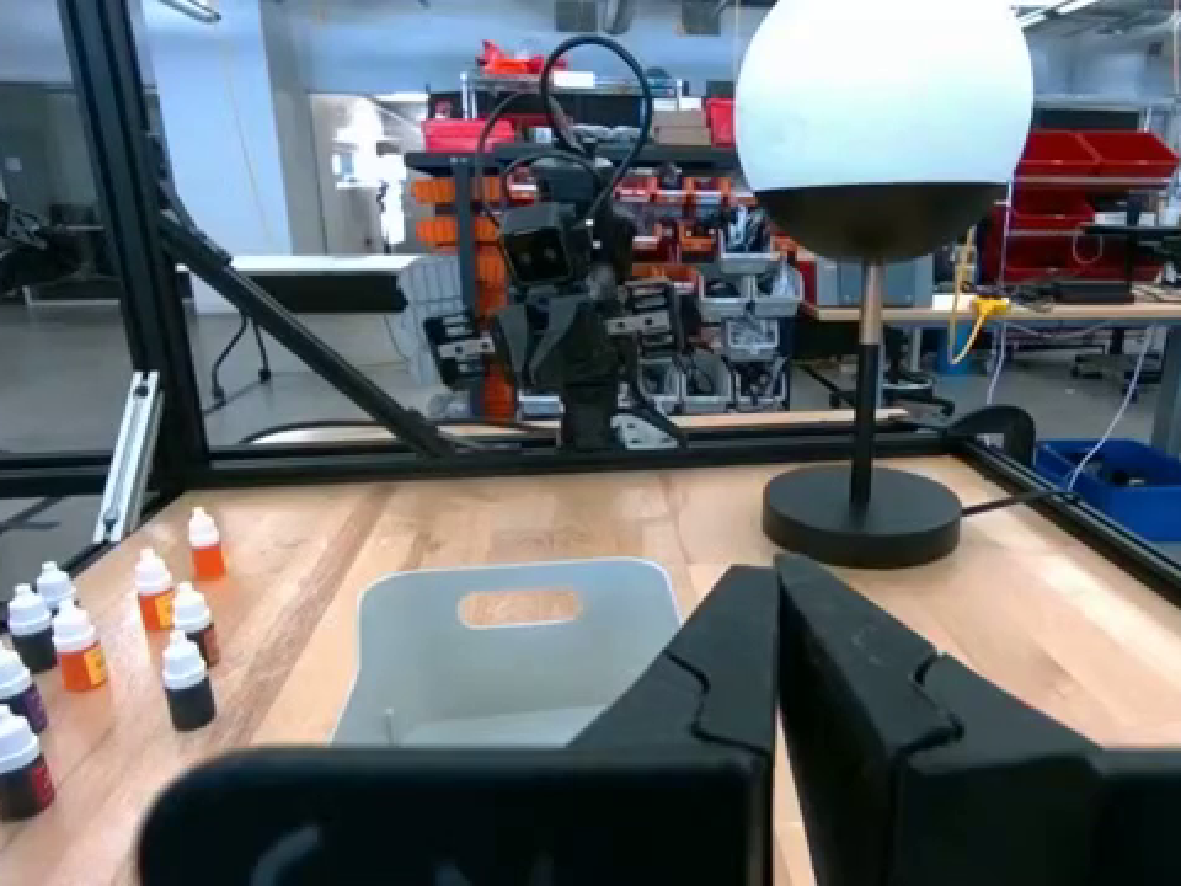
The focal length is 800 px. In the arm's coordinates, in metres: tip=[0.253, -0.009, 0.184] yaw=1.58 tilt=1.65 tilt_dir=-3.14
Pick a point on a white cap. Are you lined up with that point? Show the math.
White cap: pixel (11, 746)
Where the gripper would land if it went straight down: below the picture
Error right in the picture ~ -0.291 m
Error up in the picture ~ 0.177 m
Picture right, in the arm's axes = (cos(yaw), sin(yaw)) = (cos(1.58), sin(1.58)) = (-0.009, 1.000)
Picture up, in the arm's axes = (-sin(yaw), cos(yaw)) = (-1.000, -0.009)
Move = error right * picture right + error up * picture up = -0.291 * (-0.009, 1.000) + 0.177 * (-1.000, -0.009) = (-0.174, -0.293) m
New position = tip + move = (0.253, -0.009) + (-0.174, -0.293) = (0.079, -0.302) m
Distance to move = sqrt((-0.174)**2 + (-0.293)**2) = 0.341 m
Lined up (within 0.02 m)? 0.341 >= 0.02, so no
